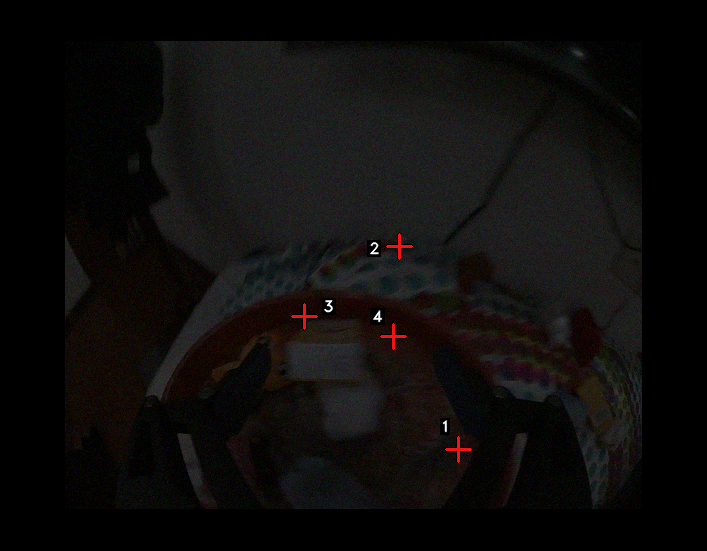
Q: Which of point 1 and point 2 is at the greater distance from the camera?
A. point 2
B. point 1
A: A.
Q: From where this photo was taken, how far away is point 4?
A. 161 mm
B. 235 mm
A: B.
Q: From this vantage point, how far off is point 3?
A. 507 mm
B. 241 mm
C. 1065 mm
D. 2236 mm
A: B.
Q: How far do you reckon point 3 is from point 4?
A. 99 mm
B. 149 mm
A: A.
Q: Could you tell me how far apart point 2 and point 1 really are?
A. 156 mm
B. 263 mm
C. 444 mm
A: B.
